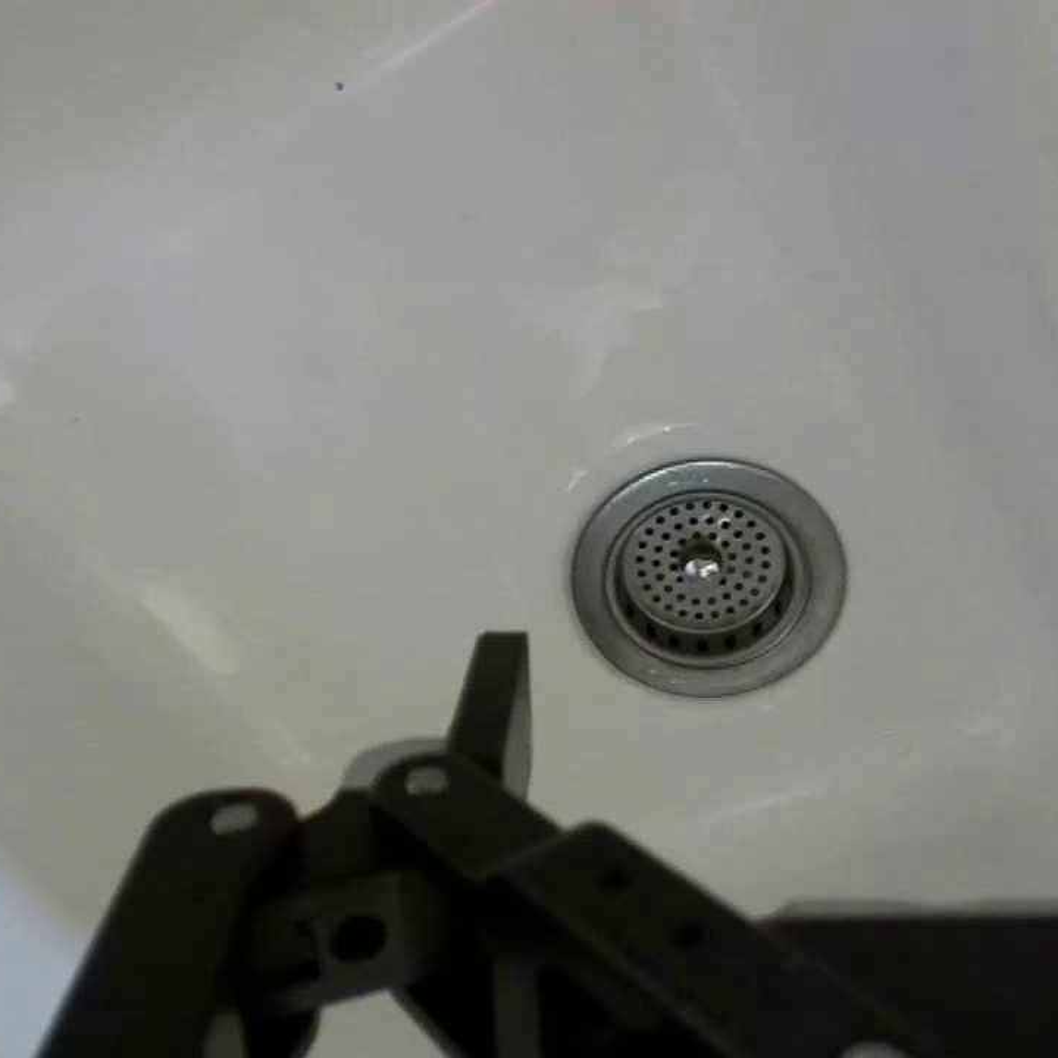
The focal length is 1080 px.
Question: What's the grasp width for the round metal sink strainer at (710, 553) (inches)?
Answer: Around 4.4 inches across.

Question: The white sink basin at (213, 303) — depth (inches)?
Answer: About 15.6 inches from the camera.

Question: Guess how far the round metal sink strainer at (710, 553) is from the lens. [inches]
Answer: Depth: 17.5 inches.

